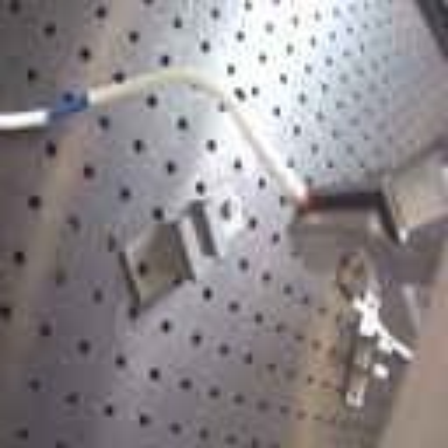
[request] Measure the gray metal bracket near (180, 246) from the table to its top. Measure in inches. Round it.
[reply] 1 inch.
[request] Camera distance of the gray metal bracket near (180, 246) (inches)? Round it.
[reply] 8 inches.
